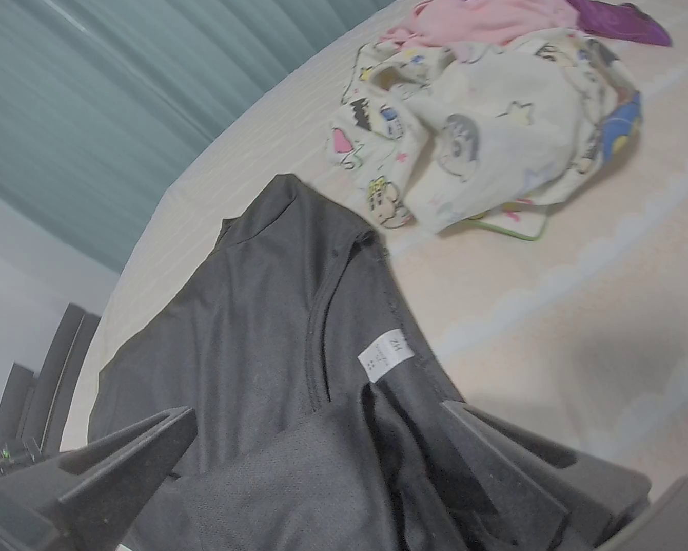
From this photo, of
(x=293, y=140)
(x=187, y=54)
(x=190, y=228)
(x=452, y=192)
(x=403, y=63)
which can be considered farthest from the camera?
(x=187, y=54)

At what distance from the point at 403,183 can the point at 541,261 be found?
0.09 metres

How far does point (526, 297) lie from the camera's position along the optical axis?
12.8 cm

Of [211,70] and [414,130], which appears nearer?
[414,130]

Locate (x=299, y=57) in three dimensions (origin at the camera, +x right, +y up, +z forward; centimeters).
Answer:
(-20.4, 115.4, 115.6)

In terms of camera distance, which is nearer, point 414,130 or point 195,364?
point 414,130

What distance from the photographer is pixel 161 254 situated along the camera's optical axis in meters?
0.55

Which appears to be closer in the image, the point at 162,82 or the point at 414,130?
the point at 414,130

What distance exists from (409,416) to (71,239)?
2.80 meters

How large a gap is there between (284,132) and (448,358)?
0.50 meters

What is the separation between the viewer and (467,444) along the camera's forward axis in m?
0.07

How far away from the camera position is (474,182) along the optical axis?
5.29 inches

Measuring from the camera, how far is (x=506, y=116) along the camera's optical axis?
127 mm

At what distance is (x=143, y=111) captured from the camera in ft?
3.69

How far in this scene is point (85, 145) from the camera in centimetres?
112.7

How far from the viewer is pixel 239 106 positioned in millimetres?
1273

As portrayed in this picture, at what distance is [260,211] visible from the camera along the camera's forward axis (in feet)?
0.99

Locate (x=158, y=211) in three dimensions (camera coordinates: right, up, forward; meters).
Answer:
(-0.846, 0.301, 1.026)

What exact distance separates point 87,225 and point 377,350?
2.56 metres

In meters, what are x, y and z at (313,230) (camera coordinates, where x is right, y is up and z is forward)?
(-0.026, 0.039, 0.230)

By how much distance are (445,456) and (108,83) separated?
1.96 m

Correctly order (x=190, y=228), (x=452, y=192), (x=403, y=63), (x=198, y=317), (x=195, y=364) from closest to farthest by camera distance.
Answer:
(x=452, y=192) < (x=403, y=63) < (x=195, y=364) < (x=198, y=317) < (x=190, y=228)

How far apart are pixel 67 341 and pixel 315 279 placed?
240.5 cm
